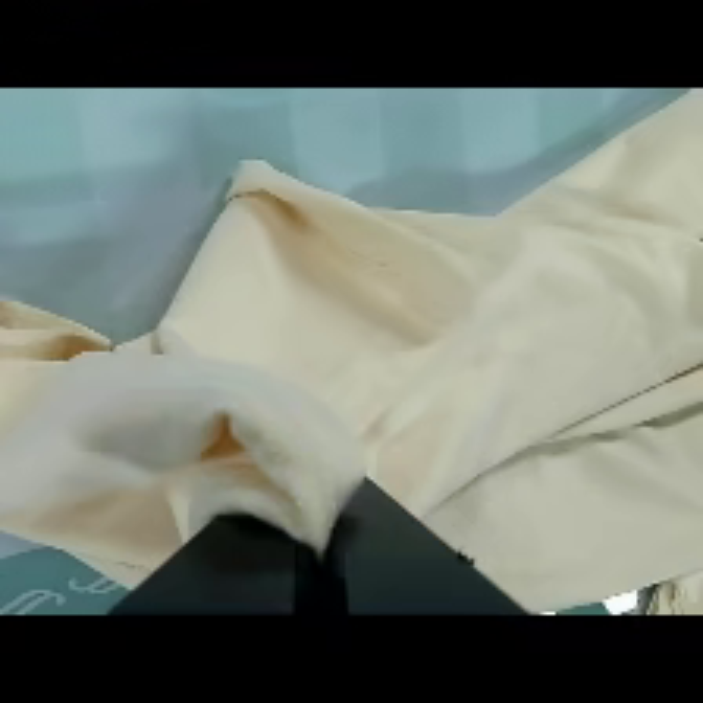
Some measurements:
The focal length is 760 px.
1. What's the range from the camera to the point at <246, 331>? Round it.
Approximately 11 inches.
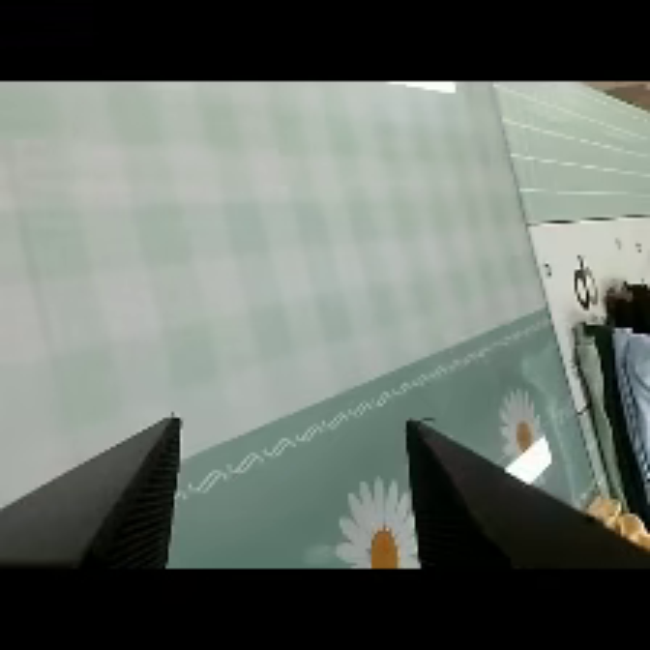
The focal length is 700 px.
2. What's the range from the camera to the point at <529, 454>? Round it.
Approximately 31 inches.
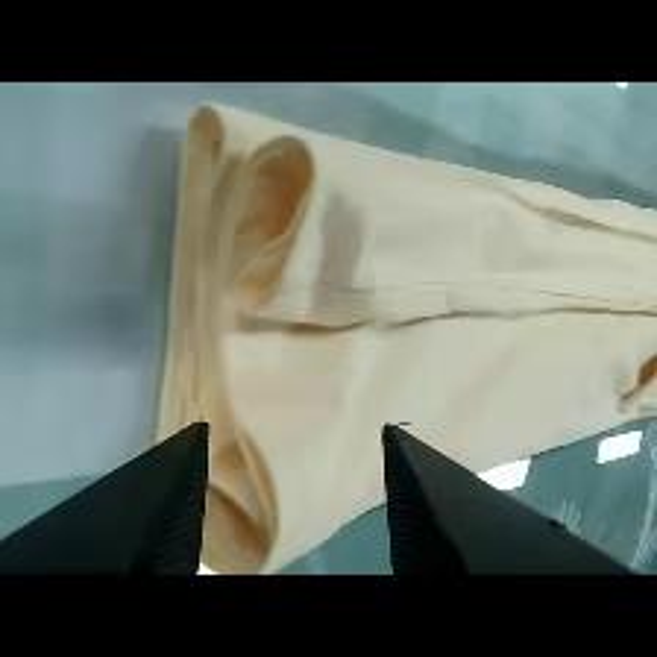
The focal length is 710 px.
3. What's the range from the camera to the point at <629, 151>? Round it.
Approximately 18 inches.
